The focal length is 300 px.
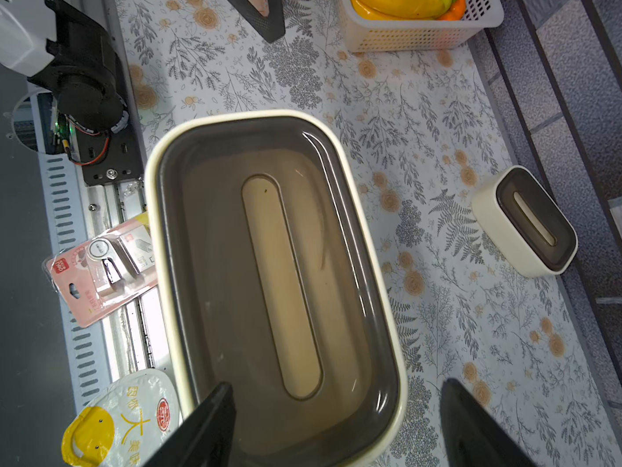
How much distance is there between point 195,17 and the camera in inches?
21.01

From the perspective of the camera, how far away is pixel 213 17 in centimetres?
54.1

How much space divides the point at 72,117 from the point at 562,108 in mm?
839

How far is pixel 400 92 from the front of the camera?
0.598 m

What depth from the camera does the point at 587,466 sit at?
0.520 meters

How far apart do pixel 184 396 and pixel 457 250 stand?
0.534m

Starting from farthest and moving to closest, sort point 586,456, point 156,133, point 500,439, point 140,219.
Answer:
point 586,456
point 156,133
point 140,219
point 500,439

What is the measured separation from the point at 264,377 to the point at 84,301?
1.176ft

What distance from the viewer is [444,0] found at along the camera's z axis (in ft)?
1.774

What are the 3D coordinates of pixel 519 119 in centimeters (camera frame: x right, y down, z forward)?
(47.2, -23.8, 62.3)

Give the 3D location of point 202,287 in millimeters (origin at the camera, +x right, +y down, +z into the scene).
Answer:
(-61, 29, 174)

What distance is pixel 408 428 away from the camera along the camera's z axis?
0.471 m

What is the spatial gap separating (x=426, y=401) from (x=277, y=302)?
43.3cm

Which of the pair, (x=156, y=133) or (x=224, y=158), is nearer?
(x=224, y=158)

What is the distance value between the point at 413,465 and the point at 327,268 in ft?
1.463

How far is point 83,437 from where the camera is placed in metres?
0.305

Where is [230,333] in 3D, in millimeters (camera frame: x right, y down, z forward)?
(-45, 53, 172)

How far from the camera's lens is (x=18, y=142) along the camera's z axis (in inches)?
17.28

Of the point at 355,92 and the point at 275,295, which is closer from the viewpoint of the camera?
the point at 275,295

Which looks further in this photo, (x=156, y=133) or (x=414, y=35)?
(x=414, y=35)

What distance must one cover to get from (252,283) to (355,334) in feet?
0.231

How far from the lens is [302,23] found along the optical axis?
1.900ft

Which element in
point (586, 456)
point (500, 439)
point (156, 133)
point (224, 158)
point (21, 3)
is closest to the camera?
point (500, 439)
